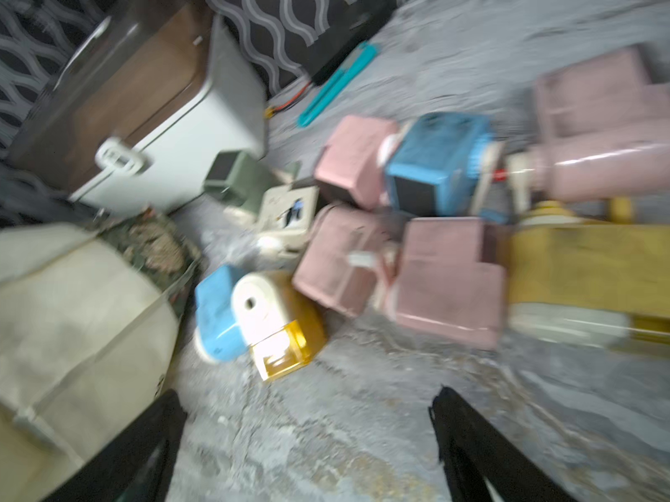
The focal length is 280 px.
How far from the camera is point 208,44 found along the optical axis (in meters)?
0.371

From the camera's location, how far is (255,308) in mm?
235

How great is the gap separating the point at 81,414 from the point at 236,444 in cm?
14.4

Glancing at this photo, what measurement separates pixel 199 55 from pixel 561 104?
15.04 inches

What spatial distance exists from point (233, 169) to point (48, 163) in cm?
30.4

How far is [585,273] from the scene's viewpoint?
0.561ft

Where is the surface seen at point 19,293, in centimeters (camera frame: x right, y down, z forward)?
(-30.2, 3.9, 24.5)

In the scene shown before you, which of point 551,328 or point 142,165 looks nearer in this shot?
point 551,328

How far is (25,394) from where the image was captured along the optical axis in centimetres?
21.5

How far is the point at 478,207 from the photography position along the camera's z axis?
9.87 inches

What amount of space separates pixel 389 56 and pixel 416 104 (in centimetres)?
10.7

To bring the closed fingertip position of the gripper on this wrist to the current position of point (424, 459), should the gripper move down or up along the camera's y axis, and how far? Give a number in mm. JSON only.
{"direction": "down", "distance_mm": 91}

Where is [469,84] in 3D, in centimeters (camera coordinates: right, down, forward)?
(14.2, -16.7, 31.2)

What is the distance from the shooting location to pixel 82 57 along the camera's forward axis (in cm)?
35.2

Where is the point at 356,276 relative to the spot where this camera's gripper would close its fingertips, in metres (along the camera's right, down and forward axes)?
(0.024, -0.030, 0.145)

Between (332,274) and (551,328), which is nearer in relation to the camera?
(551,328)

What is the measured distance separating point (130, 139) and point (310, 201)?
292mm

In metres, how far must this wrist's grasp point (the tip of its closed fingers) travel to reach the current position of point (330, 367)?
0.178

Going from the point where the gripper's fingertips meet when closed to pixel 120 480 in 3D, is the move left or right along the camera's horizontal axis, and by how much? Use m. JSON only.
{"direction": "left", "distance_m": 0.042}

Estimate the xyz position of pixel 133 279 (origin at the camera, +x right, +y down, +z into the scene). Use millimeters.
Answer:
(-245, 32, 322)

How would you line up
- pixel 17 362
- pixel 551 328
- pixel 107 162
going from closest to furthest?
1. pixel 551 328
2. pixel 17 362
3. pixel 107 162

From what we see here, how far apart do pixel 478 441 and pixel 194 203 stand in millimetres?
513

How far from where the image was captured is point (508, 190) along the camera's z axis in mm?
254

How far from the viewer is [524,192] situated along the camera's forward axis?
219mm

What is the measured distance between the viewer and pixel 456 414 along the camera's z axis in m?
0.085

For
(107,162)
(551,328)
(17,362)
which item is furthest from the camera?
(107,162)

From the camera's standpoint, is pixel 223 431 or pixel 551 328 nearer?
pixel 551 328
